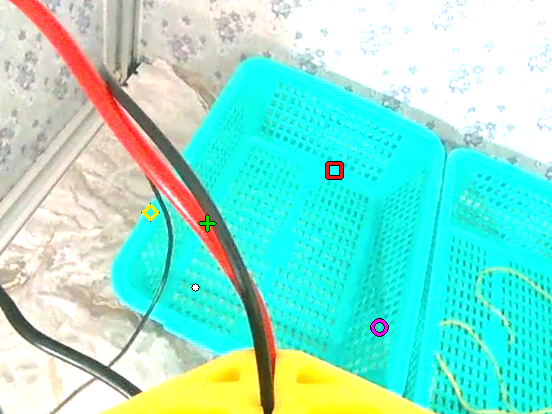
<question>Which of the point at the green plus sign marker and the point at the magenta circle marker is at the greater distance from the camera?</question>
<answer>The point at the magenta circle marker</answer>
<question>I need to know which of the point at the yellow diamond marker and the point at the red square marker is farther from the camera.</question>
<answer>The point at the red square marker</answer>
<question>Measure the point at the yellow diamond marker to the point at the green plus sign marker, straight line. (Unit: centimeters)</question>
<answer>38.9 cm</answer>
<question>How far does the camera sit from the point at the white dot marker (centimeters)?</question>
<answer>53.5 cm</answer>
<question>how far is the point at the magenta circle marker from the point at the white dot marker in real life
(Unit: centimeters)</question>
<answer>19.1 cm</answer>
